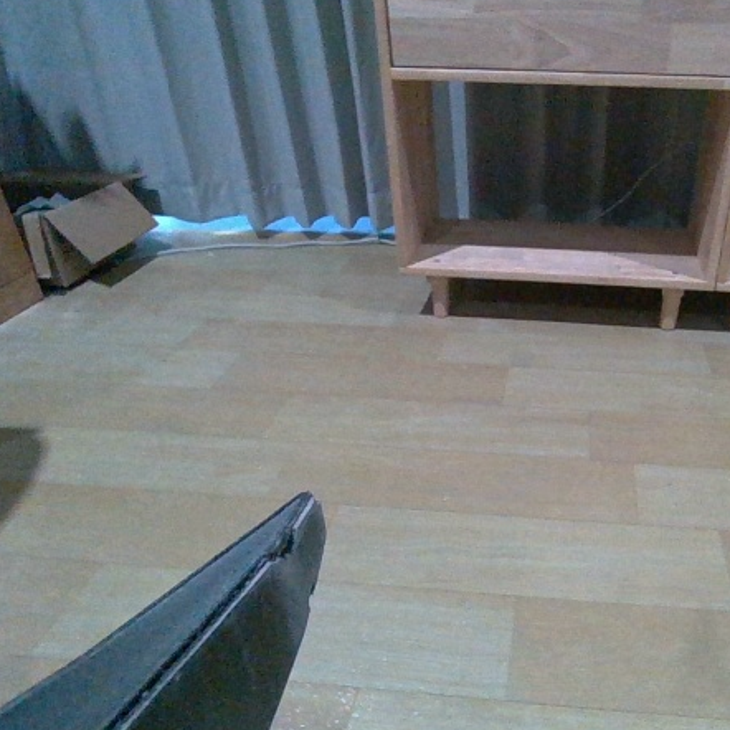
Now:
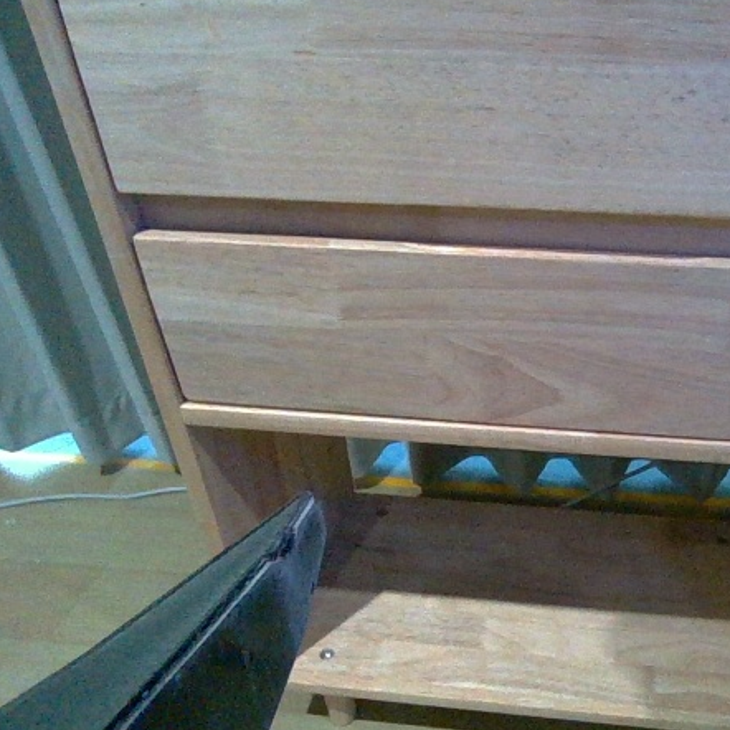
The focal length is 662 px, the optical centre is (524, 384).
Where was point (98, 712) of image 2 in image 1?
on the gripper
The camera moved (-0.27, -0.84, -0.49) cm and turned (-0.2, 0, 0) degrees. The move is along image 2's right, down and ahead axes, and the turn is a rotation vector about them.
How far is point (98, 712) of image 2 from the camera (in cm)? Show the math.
Match in image 1: it moves with the camera, so can't triangulate
Depth by eye ≈ 6.0 cm
